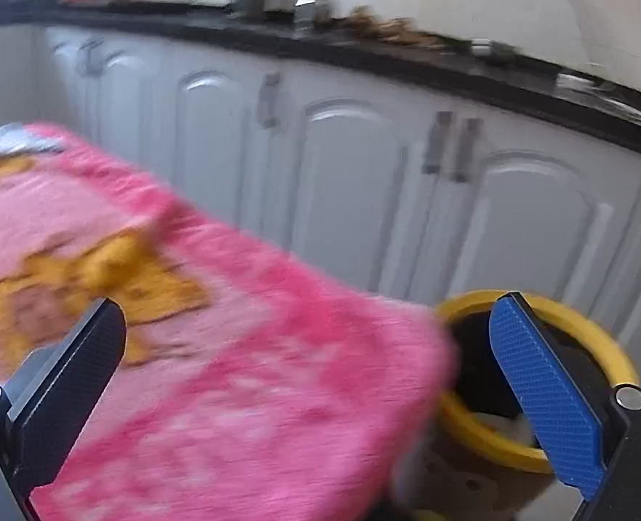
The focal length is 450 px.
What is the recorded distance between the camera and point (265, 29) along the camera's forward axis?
3.223 feet

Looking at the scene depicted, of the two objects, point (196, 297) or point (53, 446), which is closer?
point (53, 446)

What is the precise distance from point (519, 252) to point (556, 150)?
21.9 cm

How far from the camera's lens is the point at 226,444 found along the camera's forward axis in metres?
0.273

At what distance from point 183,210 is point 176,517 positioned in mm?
382

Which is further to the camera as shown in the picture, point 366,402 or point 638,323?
point 638,323

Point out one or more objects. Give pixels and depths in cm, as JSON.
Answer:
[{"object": "pink blanket", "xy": [157, 375], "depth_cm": 31.0}]

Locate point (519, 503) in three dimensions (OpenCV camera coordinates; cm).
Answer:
(22.8, 29.2, 43.1)

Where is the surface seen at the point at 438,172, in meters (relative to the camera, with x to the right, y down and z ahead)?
(0.234, -0.168, 0.855)

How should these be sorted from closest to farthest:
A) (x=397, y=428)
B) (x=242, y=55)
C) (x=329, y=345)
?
1. (x=397, y=428)
2. (x=329, y=345)
3. (x=242, y=55)

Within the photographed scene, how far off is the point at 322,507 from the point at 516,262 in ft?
2.404

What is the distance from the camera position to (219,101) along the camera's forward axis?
105.4cm

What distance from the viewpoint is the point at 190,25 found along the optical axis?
0.990 m

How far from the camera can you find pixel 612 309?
77.6cm

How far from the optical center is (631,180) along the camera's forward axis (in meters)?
0.663

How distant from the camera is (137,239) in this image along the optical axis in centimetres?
43.9

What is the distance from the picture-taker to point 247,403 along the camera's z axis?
305 mm

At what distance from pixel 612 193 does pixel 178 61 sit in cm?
107.9
